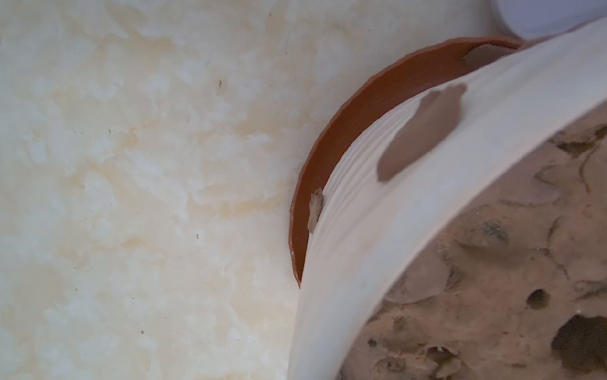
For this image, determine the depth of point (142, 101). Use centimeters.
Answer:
20.9 cm
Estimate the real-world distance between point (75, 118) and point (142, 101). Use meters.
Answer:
0.050 m
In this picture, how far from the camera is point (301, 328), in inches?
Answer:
2.8 in
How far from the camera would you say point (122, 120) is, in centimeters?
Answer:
21.2 cm
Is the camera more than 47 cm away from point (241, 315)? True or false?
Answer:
false
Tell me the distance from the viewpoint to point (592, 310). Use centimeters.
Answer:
10.6 cm
